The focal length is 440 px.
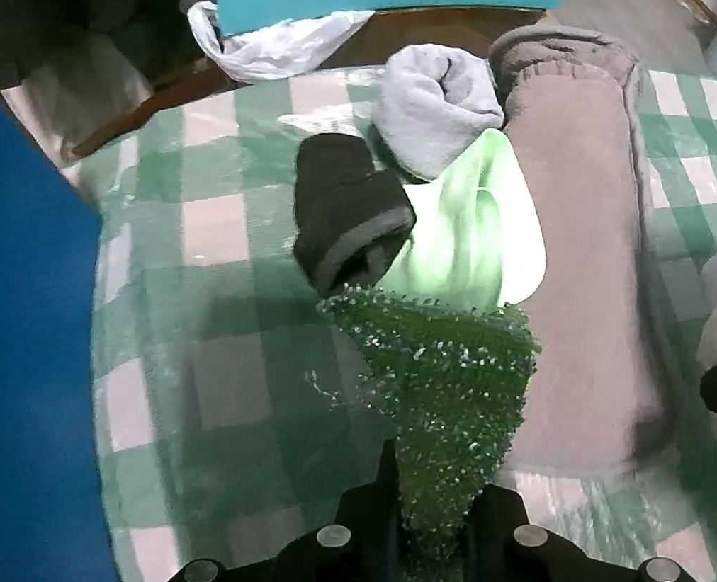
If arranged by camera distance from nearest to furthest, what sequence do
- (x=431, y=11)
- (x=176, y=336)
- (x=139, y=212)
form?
(x=176, y=336) → (x=139, y=212) → (x=431, y=11)

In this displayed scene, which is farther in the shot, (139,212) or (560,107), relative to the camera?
(139,212)

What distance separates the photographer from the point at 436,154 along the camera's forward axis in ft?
0.58

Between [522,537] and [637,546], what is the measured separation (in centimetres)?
13.3

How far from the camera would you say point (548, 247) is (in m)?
0.14

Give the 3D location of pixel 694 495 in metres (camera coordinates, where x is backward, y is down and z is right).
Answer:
(-0.144, 0.095, 0.159)

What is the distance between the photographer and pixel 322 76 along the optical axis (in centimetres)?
21.2

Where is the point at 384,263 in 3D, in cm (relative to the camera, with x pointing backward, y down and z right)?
(-16.0, -1.0, 0.9)

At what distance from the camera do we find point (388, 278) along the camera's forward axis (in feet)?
0.55

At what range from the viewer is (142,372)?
0.16 m

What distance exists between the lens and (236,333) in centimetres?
17.0

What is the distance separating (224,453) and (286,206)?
10.9cm

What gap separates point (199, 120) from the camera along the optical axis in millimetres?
205

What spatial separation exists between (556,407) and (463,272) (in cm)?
6.6

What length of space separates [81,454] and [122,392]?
34 millimetres

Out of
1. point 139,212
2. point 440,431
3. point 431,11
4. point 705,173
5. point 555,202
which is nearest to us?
point 440,431

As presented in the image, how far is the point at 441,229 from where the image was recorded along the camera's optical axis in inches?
6.23

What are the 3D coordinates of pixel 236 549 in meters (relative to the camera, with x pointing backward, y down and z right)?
(-0.136, 0.093, -0.049)

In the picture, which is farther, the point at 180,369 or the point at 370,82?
the point at 370,82

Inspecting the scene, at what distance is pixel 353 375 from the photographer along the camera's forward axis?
0.17m

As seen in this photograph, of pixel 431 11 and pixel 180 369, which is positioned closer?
pixel 180 369

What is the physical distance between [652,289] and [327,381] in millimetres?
170

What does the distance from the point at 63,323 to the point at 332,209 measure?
0.422 ft
